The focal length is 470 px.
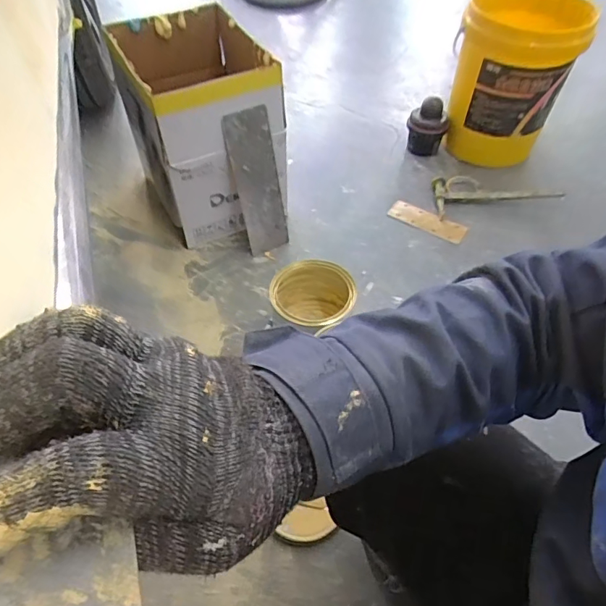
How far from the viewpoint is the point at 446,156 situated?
1393mm

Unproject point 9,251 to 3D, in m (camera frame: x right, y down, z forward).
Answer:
(-0.317, -0.054, 0.511)

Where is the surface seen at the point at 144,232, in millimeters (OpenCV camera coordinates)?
(-397, -174, 1192)

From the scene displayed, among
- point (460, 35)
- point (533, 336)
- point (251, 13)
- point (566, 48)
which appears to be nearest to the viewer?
point (533, 336)

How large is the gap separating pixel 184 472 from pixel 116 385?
40 millimetres

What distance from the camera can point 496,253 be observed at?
45.70 inches

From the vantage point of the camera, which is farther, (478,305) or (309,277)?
(309,277)

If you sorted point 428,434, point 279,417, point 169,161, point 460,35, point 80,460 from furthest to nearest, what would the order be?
1. point 460,35
2. point 169,161
3. point 428,434
4. point 279,417
5. point 80,460

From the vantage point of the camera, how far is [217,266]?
1109mm

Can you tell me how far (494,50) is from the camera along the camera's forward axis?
3.681 feet

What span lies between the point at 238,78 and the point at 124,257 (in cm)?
48.7

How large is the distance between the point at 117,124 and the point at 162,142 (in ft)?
2.07

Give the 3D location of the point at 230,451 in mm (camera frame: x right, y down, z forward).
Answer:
(-29, 59, 181)

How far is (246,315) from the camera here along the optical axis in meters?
1.02

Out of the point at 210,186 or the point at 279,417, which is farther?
the point at 210,186

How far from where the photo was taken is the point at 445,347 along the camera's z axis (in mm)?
268

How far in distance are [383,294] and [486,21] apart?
2.300 feet

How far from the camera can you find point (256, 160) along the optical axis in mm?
1040

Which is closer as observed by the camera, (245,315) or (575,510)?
(575,510)

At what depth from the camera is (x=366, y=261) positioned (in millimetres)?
1117

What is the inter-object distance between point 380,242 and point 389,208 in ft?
0.42

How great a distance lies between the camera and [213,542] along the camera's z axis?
17.2cm

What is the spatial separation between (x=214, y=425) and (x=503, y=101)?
1.26 m
